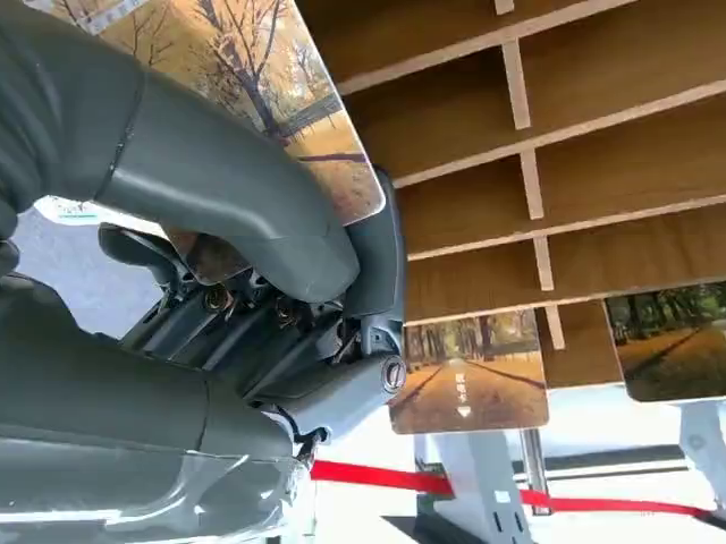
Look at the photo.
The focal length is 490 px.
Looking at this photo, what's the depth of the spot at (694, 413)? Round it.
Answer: ~10 ft
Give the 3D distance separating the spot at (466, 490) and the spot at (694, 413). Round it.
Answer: ~8 ft
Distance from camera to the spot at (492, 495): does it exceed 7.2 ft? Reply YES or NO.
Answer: NO
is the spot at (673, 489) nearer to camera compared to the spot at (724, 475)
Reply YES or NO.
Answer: NO
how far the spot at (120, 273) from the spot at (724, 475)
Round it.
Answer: ~11 ft
